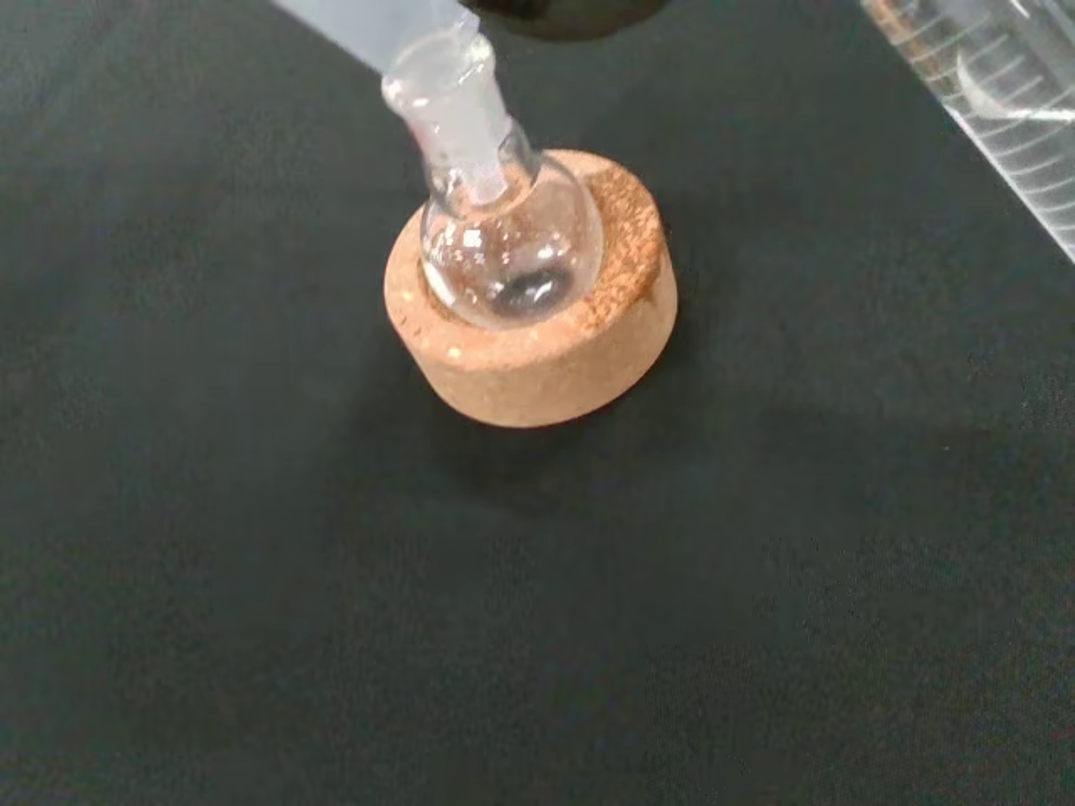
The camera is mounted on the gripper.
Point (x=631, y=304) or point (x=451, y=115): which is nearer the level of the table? Point (x=631, y=304).
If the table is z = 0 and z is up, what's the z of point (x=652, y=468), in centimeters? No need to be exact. 0 centimeters.
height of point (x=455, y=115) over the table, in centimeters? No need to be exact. 8 centimeters.
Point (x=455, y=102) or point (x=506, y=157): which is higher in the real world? Point (x=455, y=102).
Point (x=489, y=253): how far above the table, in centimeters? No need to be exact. 4 centimeters.
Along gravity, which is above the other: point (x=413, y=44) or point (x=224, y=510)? Point (x=413, y=44).
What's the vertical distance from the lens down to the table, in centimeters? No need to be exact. 22 centimeters.
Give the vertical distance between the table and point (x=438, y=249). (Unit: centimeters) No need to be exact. 4 centimeters.
